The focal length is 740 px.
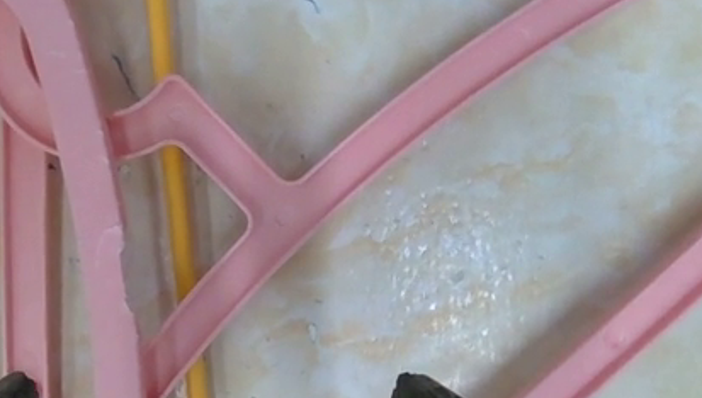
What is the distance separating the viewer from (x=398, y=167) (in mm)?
253

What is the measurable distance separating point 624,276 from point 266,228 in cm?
12.1

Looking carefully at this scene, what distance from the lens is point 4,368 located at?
0.241 meters

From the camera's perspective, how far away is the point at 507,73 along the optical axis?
246 millimetres

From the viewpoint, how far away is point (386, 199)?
25.3 centimetres

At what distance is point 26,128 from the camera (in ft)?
0.736

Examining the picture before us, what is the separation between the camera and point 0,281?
241 millimetres

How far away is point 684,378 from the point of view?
0.260 meters

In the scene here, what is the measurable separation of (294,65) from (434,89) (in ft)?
0.152

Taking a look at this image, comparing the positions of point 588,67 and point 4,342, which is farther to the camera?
point 588,67

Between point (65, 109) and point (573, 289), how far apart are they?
17.5 centimetres

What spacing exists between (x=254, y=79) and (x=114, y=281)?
0.272 ft

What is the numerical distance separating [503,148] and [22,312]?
172 mm

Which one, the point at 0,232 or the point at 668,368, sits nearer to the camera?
the point at 0,232

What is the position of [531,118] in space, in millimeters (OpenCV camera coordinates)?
(58, -26, 257)

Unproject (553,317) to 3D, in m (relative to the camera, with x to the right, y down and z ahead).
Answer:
(0.067, 0.040, 0.257)

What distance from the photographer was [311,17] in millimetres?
252

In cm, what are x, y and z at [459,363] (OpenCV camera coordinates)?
(3.6, 5.6, 25.4)

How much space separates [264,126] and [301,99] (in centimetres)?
1.5

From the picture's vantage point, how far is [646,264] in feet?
0.853
